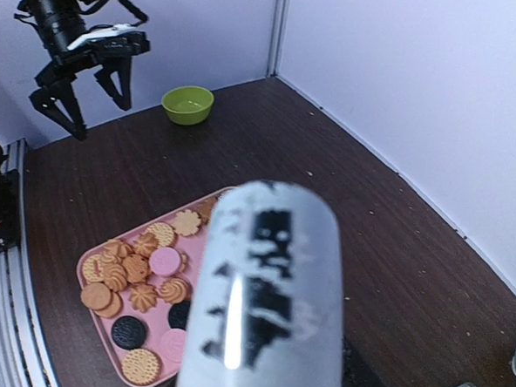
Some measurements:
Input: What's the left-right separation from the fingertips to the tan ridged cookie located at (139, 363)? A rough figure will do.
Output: Left: 6 inches
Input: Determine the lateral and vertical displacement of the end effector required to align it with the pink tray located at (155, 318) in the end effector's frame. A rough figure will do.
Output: Left: 6 inches / down: 8 inches
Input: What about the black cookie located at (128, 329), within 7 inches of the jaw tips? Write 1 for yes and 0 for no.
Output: 0
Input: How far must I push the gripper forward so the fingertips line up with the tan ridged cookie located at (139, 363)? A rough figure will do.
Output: 5 inches
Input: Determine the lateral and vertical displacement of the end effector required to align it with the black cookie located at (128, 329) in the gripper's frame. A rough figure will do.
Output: Left: 7 inches / down: 8 inches
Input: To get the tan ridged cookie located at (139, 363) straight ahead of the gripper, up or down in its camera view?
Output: Down
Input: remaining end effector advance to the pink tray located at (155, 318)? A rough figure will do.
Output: 7 inches
